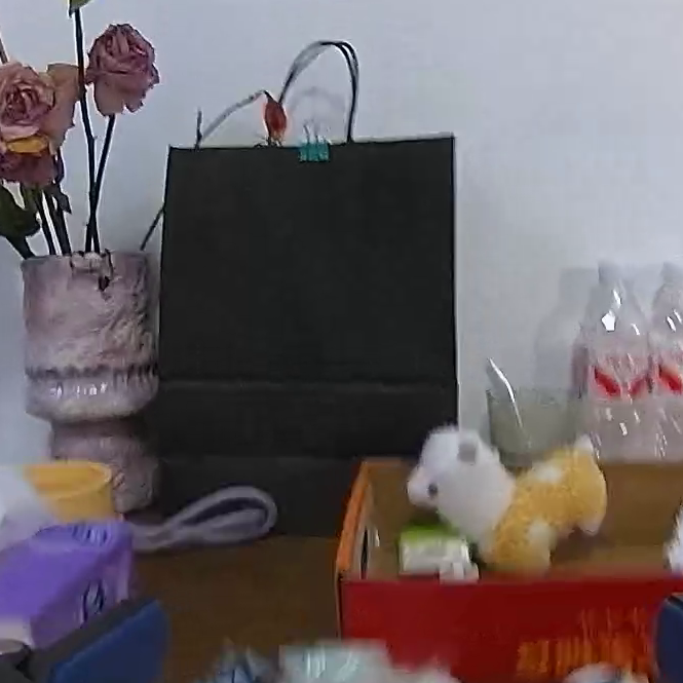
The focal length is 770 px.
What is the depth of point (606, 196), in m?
0.70
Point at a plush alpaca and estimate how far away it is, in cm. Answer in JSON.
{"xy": [519, 505], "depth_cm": 53.1}
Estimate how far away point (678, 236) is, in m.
0.70
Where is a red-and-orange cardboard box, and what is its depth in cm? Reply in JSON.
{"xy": [623, 630], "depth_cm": 37.0}
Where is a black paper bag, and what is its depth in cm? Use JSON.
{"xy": [309, 332], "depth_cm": 62.5}
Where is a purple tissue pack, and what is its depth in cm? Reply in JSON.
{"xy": [27, 589], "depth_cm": 33.8}
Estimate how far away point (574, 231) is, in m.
0.71
